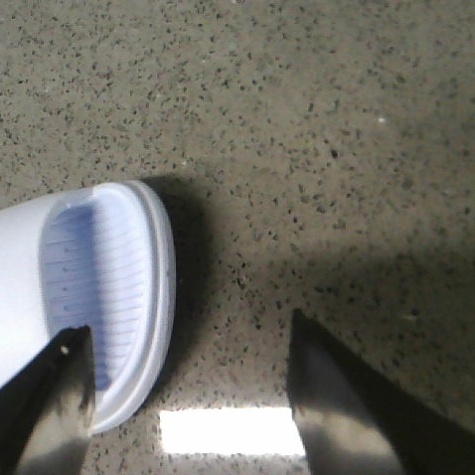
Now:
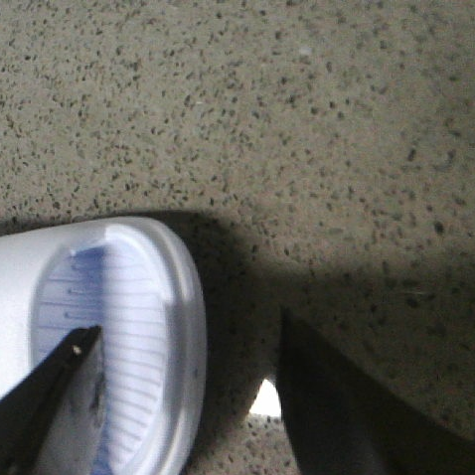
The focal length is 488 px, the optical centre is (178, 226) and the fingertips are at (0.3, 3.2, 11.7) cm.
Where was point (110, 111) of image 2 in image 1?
[90, 112]
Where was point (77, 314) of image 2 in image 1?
[73, 267]
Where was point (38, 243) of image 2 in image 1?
[37, 204]
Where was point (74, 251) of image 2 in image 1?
[69, 205]
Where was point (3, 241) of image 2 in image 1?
[7, 211]
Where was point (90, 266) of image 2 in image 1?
[82, 226]
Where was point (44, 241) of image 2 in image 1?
[42, 201]
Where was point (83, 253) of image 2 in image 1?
[76, 212]
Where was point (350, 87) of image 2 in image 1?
[265, 68]
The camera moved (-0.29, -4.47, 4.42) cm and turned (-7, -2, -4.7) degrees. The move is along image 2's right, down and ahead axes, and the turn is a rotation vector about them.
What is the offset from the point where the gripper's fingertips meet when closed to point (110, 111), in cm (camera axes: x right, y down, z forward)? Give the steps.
In image 1: (90, 112)
Lens distortion: small
Without the rotation = (90, 112) rotated by (7, 2, 4.7) degrees = (117, 41)
Disparity in y = 41 - 111 = -70 px
Pixels from centre = 41 - 226 = -185 px
Depth = (focal length × move down - pixels from centre × move ahead) / disparity = (488 × (-4.47) - (-185) × 4.42) / (-70) = (-2181.36 - (-817.7)) / (-70) = -1363.66 / (-70) = 19.5 cm
Right of the camera = (x - centre x) × depth / focal length = (110 - 178) × 19.5 / 488 = -2.7 cm
Down from the camera = (y - centre y) × depth / focal length = (111 - 226) × 19.5 / 488 = -4.6 cm
Offset = (right, down, depth) - fingertips = (-2.7, -4.6, 19.5) - (0.3, 3.2, 11.7) = (-3.0, -7.8, 7.8) cm
Between the fingers? no
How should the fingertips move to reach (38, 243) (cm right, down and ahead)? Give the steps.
In image 1: (37, 204)
Lens distortion: small
Without the rotation = (37, 204) rotated by (7, 2, 4.7) degrees = (58, 133)
Disparity in y = 133 - 243 = -110 px
Pixels from centre = 133 - 226 = -93 px
Depth = (focal length × move down - pixels from centre × move ahead) / disparity = (488 × (-4.47) - (-93) × 4.42) / (-110) = (-2181.36 - (-411.06)) / (-110) = -1770.3 / (-110) = 16.1 cm
Right of the camera = (x - centre x) × depth / focal length = (38 - 178) × 16.1 / 488 = -4.6 cm
Down from the camera = (y - centre y) × depth / focal length = (243 - 226) × 16.1 / 488 = 0.6 cm
Offset = (right, down, depth) - fingertips = (-4.6, 0.6, 16.1) - (0.3, 3.2, 11.7) = (-4.9, -2.6, 4.4) cm
Between the fingers? no
